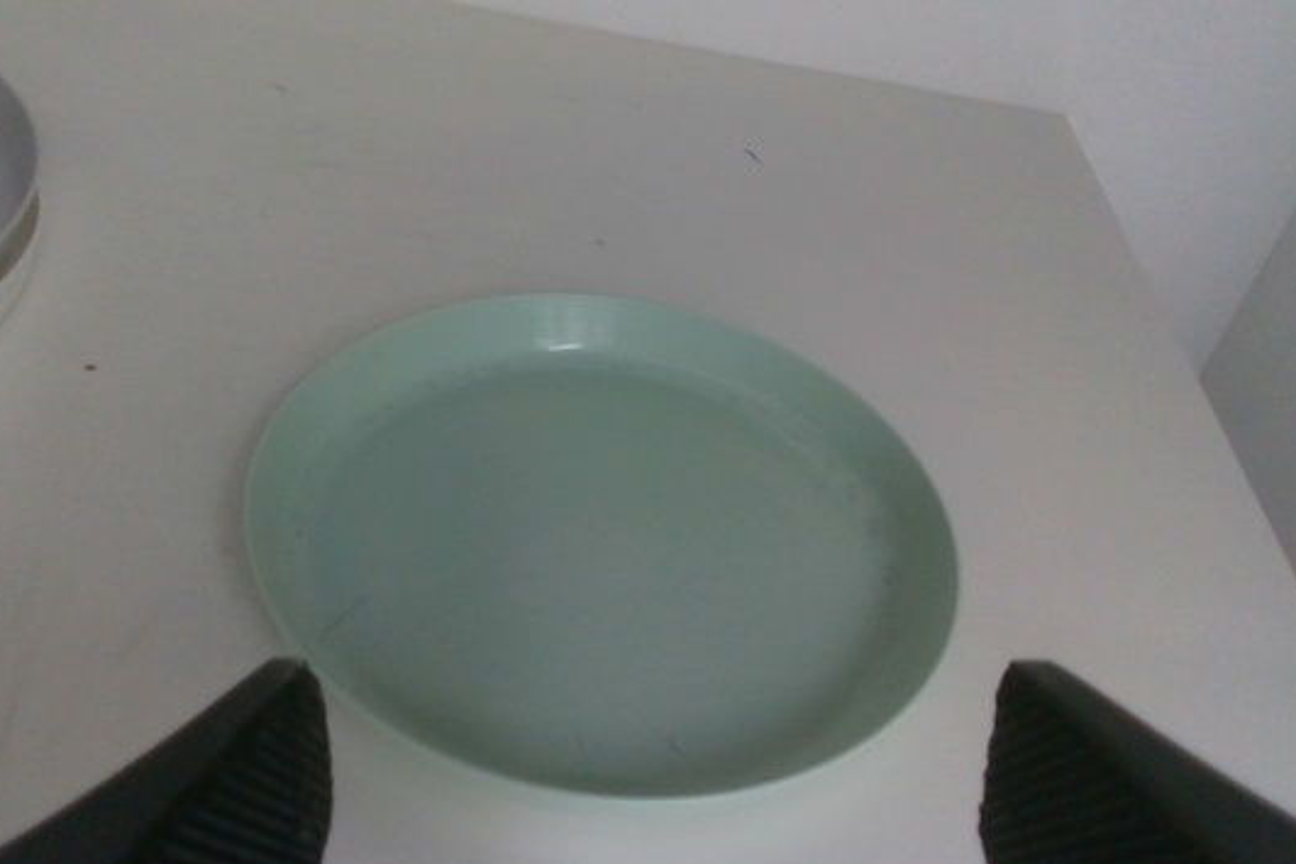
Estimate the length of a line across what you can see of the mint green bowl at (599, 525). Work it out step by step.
Actual size ≈ 19.0 cm
Opposite edges: (254, 458), (947, 632)
Size in the image = √((947 − 254)² + (632 − 458)²) = 715 px
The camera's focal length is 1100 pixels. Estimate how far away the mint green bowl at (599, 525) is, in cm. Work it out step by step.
Distance from the camera = focal length × actual size ÷ size in the image = 1100 × 19.0 ÷ 715 = 29.2 cm
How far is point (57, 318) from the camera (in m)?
0.351
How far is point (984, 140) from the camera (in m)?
0.562
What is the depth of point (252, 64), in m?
0.496
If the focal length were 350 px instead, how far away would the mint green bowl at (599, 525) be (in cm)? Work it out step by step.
Distance from the camera = focal length × actual size ÷ size in the image = 350 × 19.0 ÷ 715 = 9.3 cm
